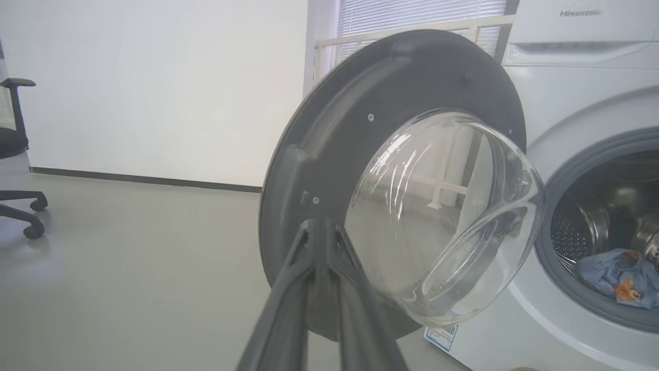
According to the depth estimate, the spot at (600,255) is 0.485 meters from the camera.
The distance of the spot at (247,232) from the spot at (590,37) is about 1.260 meters.
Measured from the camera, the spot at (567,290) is 0.472 meters away.
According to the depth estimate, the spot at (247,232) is 1.218 meters from the camera.
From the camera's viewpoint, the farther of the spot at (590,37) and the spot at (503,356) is the spot at (503,356).
